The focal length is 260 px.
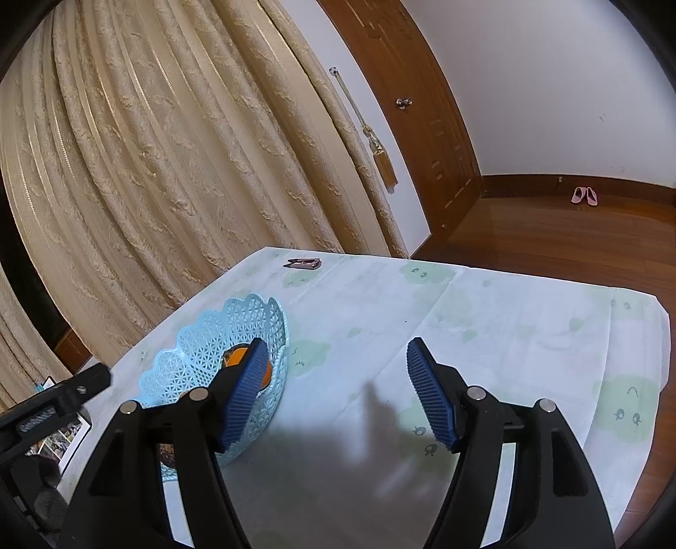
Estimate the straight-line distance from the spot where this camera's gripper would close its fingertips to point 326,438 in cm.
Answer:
7.7

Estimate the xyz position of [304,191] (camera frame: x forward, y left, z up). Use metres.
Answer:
(0.843, 0.103, 0.290)

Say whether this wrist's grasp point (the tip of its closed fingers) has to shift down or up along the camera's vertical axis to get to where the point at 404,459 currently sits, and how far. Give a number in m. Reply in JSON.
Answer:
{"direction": "down", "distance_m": 0.068}

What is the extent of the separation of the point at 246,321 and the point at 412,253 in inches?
50.26

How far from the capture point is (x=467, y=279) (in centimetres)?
21.7

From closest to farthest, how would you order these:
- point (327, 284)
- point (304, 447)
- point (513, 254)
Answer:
point (304, 447)
point (327, 284)
point (513, 254)

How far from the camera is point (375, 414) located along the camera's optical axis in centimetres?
15.3

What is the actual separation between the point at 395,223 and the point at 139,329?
0.988 metres

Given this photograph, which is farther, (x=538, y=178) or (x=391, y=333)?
(x=538, y=178)

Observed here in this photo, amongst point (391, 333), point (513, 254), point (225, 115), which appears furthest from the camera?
point (513, 254)

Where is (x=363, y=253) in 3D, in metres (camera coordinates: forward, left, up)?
(0.996, -0.107, 0.092)

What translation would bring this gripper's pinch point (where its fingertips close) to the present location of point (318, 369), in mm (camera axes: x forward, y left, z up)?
(83, 16, -42)

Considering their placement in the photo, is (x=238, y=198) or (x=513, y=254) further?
(x=513, y=254)

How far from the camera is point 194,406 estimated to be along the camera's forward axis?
0.211ft

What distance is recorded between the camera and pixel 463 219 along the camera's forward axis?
1.795 metres

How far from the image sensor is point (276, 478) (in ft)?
0.444

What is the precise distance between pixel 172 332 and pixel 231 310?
0.918 ft

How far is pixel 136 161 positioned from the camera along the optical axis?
546 millimetres

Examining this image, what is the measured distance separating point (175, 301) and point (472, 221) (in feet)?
6.262

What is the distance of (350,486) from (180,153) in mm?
892

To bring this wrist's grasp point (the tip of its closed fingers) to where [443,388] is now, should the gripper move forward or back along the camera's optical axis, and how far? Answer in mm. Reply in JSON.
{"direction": "back", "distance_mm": 53}

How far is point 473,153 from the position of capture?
183.6 cm

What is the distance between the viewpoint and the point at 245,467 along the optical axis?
0.151 meters

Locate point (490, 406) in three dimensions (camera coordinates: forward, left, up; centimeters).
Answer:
(6.3, -4.9, -4.1)

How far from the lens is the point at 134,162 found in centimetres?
54.9

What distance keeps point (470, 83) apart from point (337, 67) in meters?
1.275

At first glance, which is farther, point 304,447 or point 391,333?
point 391,333
